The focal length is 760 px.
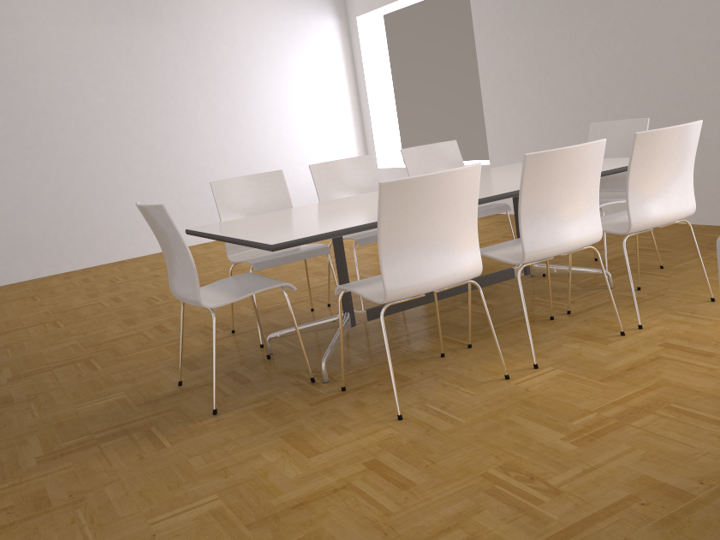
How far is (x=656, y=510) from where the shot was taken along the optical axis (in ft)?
6.83

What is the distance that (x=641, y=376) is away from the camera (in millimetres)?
3010

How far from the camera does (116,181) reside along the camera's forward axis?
8.52 m

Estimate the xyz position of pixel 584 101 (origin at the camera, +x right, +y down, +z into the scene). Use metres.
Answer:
(1.96, -1.47, 6.51)

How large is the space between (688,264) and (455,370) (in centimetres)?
206

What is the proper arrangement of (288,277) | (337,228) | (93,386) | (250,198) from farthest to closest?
(288,277), (250,198), (93,386), (337,228)

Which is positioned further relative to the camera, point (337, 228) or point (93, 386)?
point (93, 386)

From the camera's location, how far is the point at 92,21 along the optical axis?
27.0 feet

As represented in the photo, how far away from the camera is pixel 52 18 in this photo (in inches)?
316

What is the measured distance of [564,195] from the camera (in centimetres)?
326

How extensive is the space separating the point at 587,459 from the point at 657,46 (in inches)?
171

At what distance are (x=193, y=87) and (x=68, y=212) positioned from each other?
200cm

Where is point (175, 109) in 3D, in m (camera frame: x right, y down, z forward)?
(-2.12, -1.86, 8.75)

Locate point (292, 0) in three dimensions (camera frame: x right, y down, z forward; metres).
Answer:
(-0.84, -3.34, 9.30)

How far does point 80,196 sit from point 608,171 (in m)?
6.24

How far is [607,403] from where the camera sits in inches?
111

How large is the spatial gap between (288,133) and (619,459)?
7.63m

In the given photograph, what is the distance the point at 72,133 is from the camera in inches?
325

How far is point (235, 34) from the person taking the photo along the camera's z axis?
9.00 meters

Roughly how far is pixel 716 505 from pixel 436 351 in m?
1.79

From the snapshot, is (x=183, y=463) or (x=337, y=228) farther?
(x=337, y=228)

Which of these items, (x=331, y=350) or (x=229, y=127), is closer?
(x=331, y=350)

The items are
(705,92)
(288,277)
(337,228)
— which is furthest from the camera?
(288,277)
